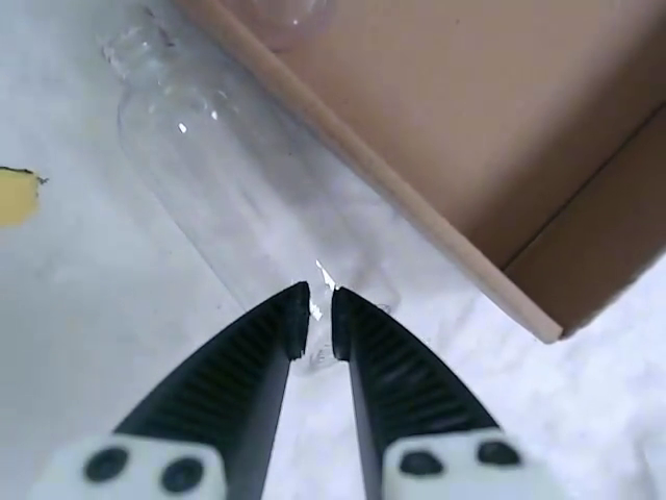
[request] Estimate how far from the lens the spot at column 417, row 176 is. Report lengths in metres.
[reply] approximately 0.17 m
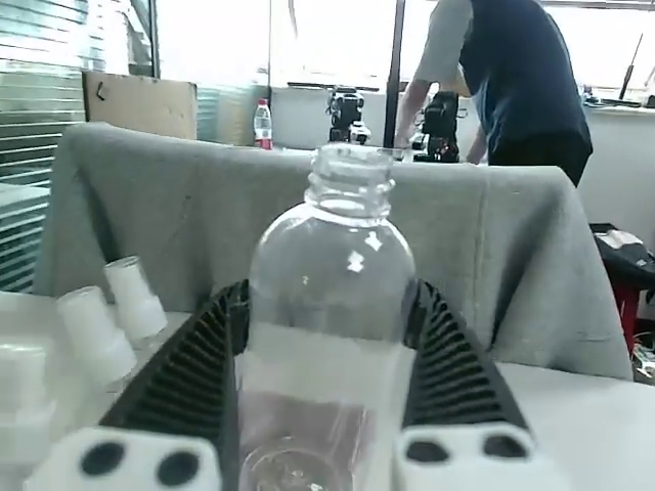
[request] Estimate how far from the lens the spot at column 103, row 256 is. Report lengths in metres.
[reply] approximately 0.49 m
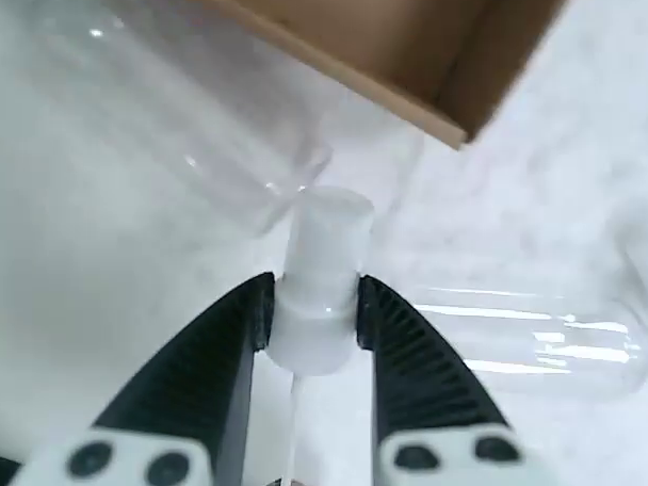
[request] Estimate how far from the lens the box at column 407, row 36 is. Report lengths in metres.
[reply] approximately 0.17 m
